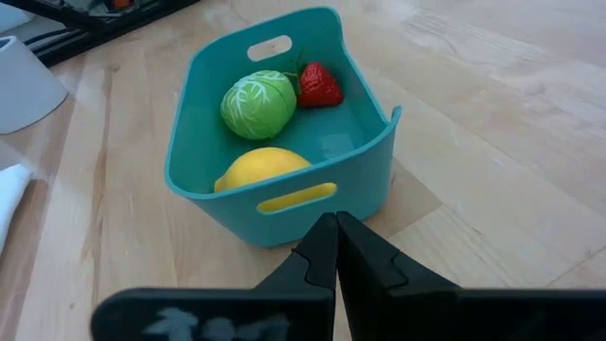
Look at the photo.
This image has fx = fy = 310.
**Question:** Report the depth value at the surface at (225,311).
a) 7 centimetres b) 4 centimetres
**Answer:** b

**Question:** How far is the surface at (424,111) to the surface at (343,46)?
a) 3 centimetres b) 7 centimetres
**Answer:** b

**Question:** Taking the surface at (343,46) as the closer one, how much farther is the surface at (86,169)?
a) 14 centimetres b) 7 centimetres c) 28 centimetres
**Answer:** b

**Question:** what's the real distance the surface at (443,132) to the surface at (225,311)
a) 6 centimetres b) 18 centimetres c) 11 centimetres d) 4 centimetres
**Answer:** b

